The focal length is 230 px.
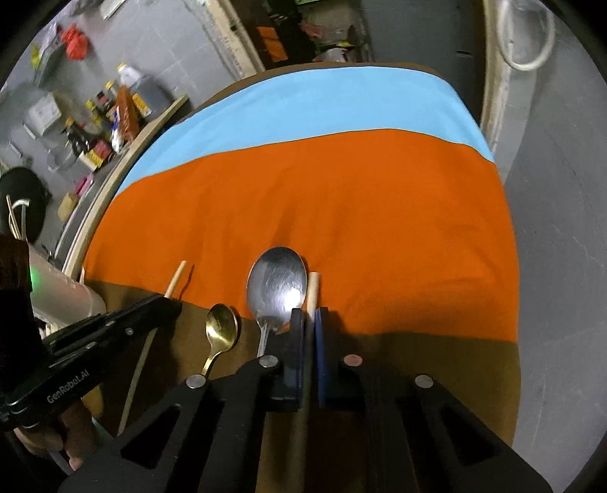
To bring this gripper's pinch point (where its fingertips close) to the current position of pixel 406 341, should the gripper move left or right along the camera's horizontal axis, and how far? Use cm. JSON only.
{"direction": "right", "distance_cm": 4.8}

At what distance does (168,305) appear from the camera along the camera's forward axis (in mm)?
140

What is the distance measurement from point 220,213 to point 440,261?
0.517ft

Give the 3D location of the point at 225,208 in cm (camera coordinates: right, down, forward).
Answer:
(-6.3, -3.7, 17.4)

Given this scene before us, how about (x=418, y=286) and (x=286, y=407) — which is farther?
(x=418, y=286)

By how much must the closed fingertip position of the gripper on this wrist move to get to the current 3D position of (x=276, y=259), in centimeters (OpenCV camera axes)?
(-1.7, -3.5, 0.1)

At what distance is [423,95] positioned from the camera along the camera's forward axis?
18.0 centimetres

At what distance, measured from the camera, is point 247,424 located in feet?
0.161

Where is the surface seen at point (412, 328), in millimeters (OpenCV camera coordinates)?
(53, 36, 104)

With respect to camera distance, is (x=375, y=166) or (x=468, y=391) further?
(x=375, y=166)

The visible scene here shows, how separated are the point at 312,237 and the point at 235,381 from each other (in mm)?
97

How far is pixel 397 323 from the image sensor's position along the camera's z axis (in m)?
0.107

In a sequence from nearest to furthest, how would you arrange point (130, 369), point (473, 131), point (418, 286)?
point (418, 286), point (130, 369), point (473, 131)

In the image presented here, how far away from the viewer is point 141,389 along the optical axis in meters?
0.125

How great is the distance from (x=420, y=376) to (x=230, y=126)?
28.6 centimetres

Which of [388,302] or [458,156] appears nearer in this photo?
[388,302]

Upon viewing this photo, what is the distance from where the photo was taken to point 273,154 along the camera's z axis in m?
0.186

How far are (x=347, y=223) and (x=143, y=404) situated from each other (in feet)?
0.662

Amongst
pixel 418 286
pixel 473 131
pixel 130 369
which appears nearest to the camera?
pixel 418 286

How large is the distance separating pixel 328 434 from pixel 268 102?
1.011 ft

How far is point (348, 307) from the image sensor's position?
0.119m

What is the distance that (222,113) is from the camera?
10.14 inches

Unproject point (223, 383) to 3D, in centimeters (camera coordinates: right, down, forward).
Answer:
(-2.8, 4.3, 6.8)

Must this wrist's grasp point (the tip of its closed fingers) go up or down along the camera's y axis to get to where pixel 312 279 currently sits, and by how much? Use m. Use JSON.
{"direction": "up", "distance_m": 0.023}

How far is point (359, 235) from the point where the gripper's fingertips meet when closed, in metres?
0.058

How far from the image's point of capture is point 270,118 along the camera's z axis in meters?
0.215

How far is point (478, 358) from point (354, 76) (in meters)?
0.295
